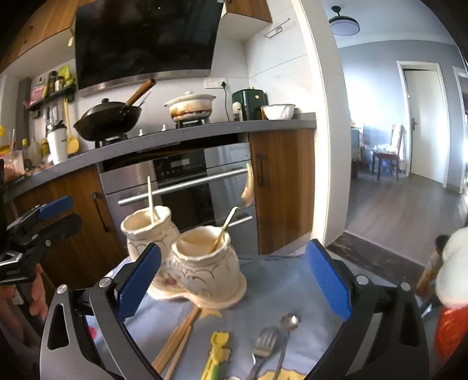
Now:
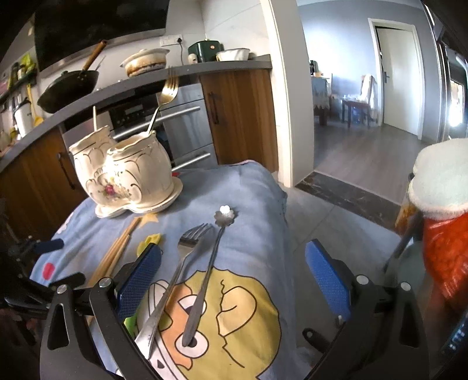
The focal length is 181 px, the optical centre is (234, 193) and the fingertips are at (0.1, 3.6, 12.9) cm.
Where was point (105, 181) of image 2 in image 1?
[168, 275]
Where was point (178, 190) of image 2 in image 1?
[242, 288]
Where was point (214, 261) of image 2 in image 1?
[282, 363]
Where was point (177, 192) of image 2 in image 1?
[242, 291]
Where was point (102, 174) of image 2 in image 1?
[165, 269]
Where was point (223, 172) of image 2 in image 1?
[283, 268]
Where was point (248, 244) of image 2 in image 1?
[309, 348]
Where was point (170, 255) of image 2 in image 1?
[241, 355]
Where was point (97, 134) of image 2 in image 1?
[160, 226]
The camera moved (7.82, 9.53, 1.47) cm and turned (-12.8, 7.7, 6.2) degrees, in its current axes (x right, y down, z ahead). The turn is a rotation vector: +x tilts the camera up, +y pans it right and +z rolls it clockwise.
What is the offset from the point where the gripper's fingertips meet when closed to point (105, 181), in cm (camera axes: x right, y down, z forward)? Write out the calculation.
Same point in image 1: (168, 275)
Lens distortion: too large to triangulate
Depth by eye ≈ 22.2 cm
Right of the camera ≈ -19.4 cm
Down from the camera ≈ -1.9 cm
Offset = (right, down, depth) - fingertips = (-19.4, -1.9, 22.2) - (0.1, 3.6, 12.9) = (-19.5, -5.5, 9.3) cm
Is that point where the fingertips would close? no
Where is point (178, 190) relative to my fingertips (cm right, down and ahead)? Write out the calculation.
Same point in image 1: (242, 288)
Lens distortion: too large to triangulate
Depth by eye ≈ 27.2 cm
Right of the camera ≈ -8.7 cm
Down from the camera ≈ -0.5 cm
Offset = (right, down, depth) - fingertips = (-8.7, -0.5, 27.2) - (0.1, 3.6, 12.9) = (-8.8, -4.1, 14.3) cm
Is that point where the fingertips would close? no
